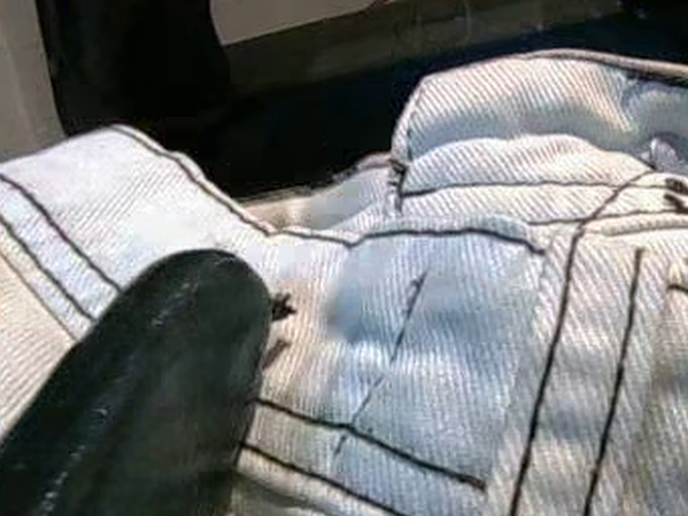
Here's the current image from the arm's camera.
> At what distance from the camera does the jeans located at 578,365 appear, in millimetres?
80mm from the camera.
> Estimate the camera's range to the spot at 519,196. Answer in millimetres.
104mm.
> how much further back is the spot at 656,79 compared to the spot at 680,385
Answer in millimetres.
Depth difference is 42mm.
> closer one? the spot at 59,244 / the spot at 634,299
The spot at 634,299 is nearer the lens.
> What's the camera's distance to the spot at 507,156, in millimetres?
Depth: 118mm.
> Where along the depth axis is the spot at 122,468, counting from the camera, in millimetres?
68mm, roughly.
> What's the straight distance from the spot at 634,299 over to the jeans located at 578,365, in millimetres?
It's about 9mm.
